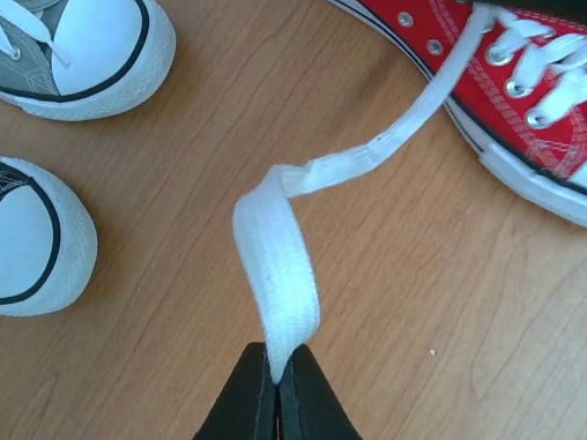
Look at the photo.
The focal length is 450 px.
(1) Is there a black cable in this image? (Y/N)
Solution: N
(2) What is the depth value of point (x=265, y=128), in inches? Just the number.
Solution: 10.2
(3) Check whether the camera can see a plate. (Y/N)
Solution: N
